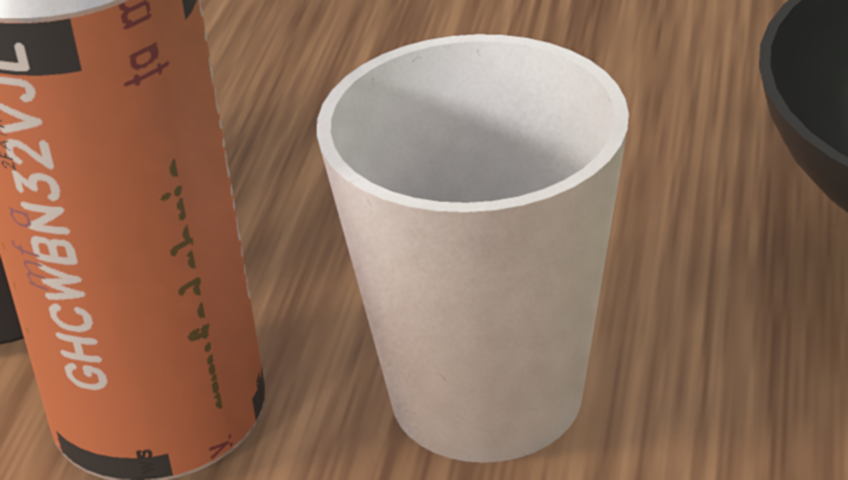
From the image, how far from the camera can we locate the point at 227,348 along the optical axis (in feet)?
1.242

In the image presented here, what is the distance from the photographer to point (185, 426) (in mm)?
380

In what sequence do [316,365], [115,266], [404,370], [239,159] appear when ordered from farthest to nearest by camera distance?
[239,159]
[316,365]
[404,370]
[115,266]

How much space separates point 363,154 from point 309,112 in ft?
0.444

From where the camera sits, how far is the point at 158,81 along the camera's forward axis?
0.329 meters

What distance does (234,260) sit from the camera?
0.373 meters

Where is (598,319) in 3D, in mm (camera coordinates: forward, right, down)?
(429, 45, 21)

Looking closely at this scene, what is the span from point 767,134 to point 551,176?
0.120 meters

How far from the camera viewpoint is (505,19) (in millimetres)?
549

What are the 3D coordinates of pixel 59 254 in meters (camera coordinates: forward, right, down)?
(0.346, -0.076, 0.003)

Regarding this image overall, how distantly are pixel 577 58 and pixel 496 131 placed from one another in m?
0.030

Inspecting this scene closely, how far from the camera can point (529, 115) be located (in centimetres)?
38.9

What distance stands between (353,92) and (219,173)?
0.122 ft

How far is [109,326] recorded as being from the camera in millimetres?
358

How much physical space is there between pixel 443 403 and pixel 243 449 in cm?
5.4

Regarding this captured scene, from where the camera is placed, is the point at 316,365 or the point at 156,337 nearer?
the point at 156,337

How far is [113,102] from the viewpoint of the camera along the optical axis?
325 mm

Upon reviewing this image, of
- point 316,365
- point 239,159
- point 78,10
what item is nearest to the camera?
point 78,10

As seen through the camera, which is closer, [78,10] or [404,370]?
[78,10]

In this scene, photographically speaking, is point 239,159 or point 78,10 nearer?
point 78,10

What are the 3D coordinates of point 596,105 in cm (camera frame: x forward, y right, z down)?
(37.0, 3.9, -3.0)

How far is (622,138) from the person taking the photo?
1.145 ft

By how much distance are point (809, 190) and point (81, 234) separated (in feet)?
0.717
